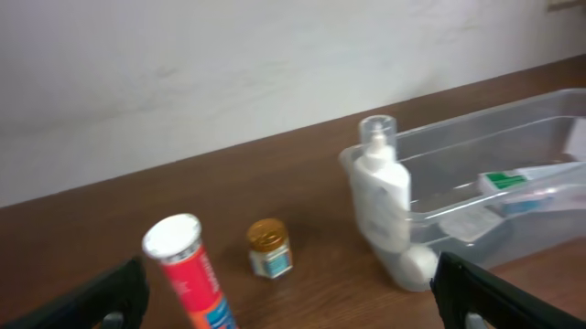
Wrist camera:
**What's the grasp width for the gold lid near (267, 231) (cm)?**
3.8 cm

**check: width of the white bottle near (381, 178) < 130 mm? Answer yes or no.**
Yes

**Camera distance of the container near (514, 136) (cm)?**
37.5 cm

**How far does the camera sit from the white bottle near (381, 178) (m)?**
0.268 m

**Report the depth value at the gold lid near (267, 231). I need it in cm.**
29.8 cm

